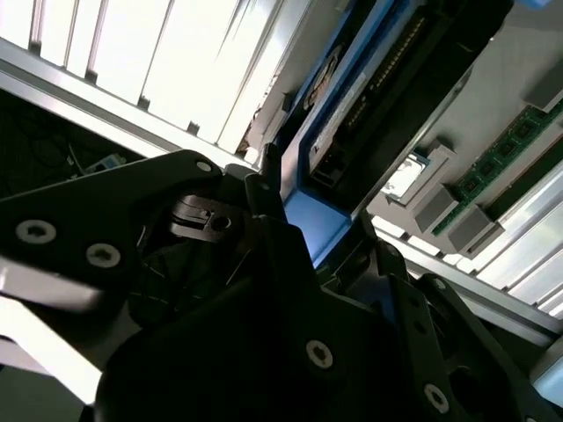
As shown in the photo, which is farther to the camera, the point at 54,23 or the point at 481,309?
the point at 481,309

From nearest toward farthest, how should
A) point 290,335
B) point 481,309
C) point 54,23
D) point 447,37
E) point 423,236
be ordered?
point 290,335 < point 447,37 < point 54,23 < point 423,236 < point 481,309

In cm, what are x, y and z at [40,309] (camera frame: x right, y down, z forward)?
(-4.3, 1.8, 6.2)

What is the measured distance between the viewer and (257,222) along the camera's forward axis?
0.315ft

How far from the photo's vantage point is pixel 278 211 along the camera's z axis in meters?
0.106

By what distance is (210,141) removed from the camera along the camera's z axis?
268 mm

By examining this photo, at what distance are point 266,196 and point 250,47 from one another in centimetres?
15.9

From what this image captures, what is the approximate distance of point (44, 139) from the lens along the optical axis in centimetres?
116.6

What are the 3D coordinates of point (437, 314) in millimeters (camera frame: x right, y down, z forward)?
(50, 33, 110)

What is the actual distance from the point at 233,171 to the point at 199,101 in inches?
6.09

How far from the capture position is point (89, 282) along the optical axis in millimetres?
61

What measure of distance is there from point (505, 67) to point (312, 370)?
245 millimetres

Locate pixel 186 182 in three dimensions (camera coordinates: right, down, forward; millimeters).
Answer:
(-26, -8, 98)

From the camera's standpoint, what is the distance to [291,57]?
0.230m

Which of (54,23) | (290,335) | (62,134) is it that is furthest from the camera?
(62,134)

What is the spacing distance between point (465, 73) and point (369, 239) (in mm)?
62

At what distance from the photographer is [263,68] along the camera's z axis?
23.8 cm

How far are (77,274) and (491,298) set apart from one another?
0.375 meters

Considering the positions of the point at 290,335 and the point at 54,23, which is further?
the point at 54,23

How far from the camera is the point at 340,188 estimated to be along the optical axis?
10.9 cm

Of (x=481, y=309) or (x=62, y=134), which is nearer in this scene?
(x=481, y=309)

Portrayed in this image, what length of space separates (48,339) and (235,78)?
0.705 feet

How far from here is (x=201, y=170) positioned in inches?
4.16
